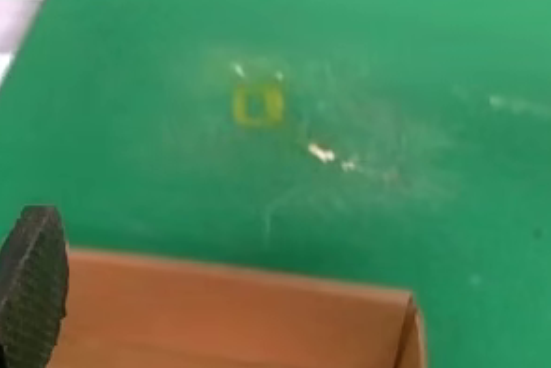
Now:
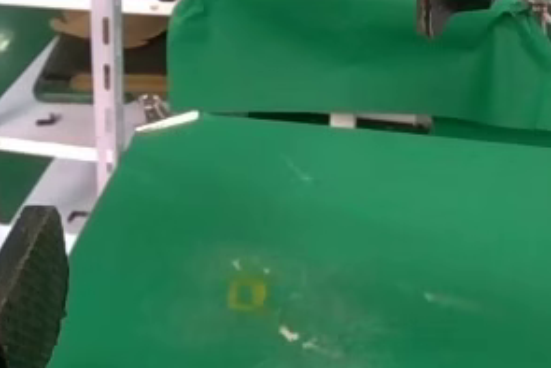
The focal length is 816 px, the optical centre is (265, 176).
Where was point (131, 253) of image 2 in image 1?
[97, 61]
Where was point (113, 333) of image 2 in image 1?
[83, 162]
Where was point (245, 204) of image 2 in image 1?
out of view
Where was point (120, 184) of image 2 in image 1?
out of view
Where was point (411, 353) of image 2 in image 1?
[485, 171]
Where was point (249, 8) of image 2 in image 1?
out of view
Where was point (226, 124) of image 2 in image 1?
out of view
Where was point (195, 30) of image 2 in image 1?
out of view
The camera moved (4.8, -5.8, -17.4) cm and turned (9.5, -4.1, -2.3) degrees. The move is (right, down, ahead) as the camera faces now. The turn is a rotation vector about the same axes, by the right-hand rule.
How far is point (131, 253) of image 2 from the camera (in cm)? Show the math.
Same point in image 1: (97, 61)
Lens distortion: small
Without the rotation = (97, 61) rotated by (-9.5, 4.1, 2.3) degrees = (160, 192)
Parallax in y = 192 - 253 = -61 px
Pixels from centre = 192 - 176 = 16 px
Depth = (focal length × move down - pixels from centre × move ahead) / parallax = (816 × (-5.8) - 16 × (-17.4)) / (-61) = (-4732.8 - (-278.4)) / (-61) = -4454.4 / (-61) = 73.0 cm
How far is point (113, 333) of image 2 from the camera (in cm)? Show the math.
Same point in image 1: (83, 162)
Lens distortion: small
Without the rotation = (83, 162) rotated by (-9.5, 4.1, 2.3) degrees = (140, 291)
Parallax in y = 291 - 333 = -42 px
Pixels from centre = 291 - 176 = 115 px
Depth = (focal length × move down - pixels from centre × move ahead) / parallax = (816 × (-5.8) - 115 × (-17.4)) / (-42) = (-4732.8 - (-2001)) / (-42) = -2731.8 / (-42) = 65.0 cm
